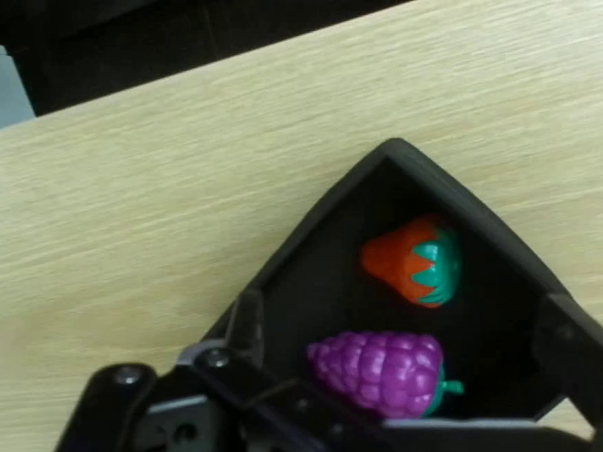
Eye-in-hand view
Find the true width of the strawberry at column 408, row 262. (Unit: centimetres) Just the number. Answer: 4.1
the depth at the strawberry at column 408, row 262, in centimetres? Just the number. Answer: 24.7
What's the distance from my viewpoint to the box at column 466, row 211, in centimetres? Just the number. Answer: 23.1
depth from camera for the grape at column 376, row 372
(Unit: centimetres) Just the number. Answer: 26.0
